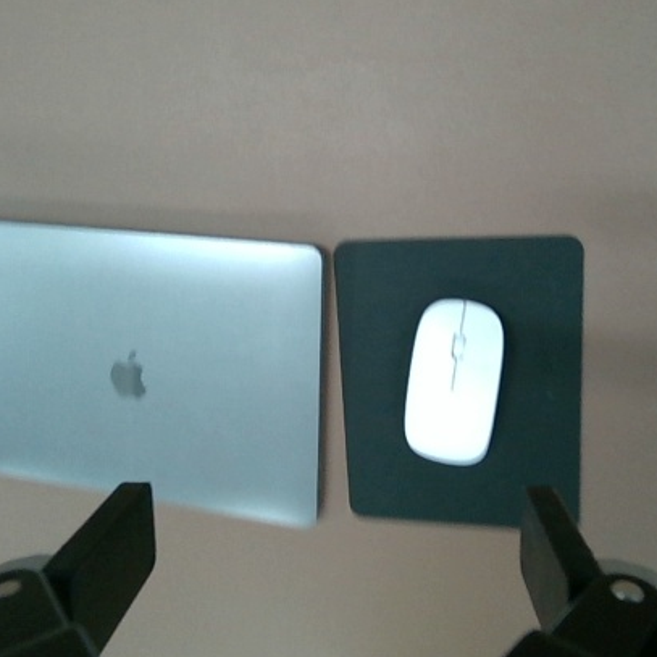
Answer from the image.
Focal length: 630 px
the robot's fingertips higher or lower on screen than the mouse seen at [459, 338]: lower
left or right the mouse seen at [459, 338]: right
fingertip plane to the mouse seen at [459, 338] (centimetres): 24.0
